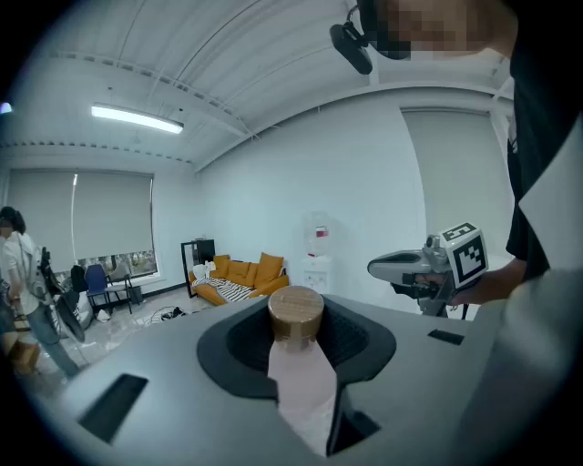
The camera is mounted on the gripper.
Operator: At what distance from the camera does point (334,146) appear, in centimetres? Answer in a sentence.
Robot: From the viewpoint of this photo, point (334,146) is 156.1 cm away.
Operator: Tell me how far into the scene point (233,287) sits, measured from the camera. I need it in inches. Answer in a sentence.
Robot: In camera coordinates, point (233,287) has a depth of 76.5 in.
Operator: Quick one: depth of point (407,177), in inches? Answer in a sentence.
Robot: From the viewpoint of this photo, point (407,177) is 46.7 in away.
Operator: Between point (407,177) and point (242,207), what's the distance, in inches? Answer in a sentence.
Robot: The actual distance between point (407,177) and point (242,207) is close to 97.9 in.
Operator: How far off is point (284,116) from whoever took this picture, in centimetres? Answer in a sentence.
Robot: Measured from the camera, point (284,116) is 169.2 cm away.
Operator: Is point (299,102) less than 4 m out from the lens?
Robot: yep
